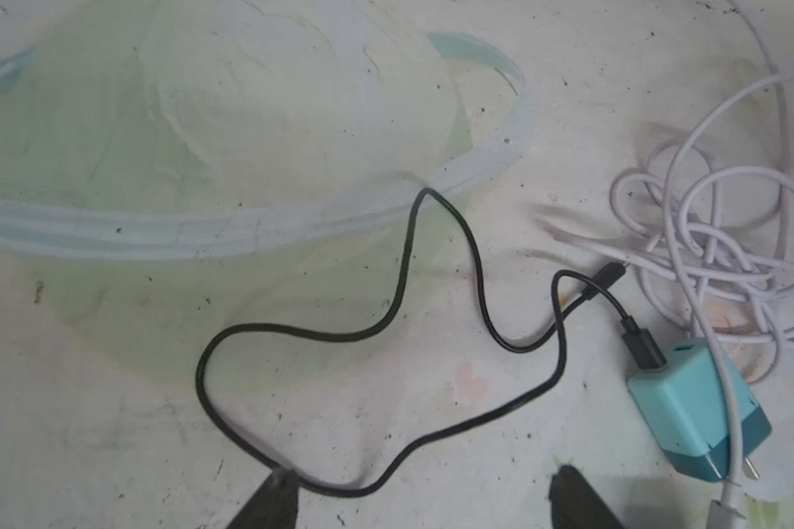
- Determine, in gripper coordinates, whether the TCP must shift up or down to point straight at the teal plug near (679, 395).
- Go down.
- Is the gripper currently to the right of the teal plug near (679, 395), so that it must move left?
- no
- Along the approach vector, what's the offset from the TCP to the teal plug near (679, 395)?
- 7.7 cm in the pointing direction.
